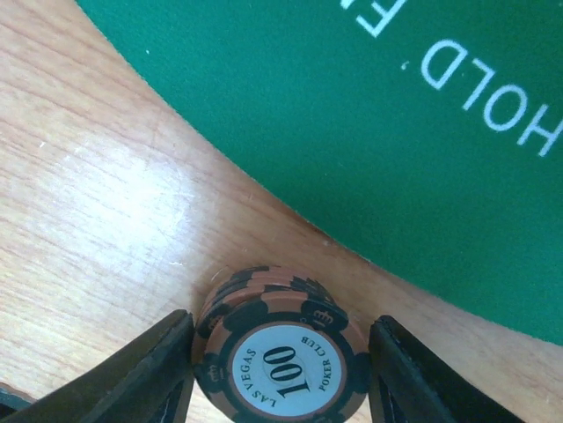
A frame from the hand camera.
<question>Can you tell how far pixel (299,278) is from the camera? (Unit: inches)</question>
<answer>3.6 inches.</answer>
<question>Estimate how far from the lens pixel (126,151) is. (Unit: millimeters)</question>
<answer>90 millimeters or so.</answer>
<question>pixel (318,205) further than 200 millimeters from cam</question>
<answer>No</answer>
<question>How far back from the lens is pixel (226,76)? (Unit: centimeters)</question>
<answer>Around 8.2 centimeters.</answer>
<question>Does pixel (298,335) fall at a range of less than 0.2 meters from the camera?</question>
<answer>Yes</answer>
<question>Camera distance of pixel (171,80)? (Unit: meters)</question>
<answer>0.083 meters from the camera.</answer>
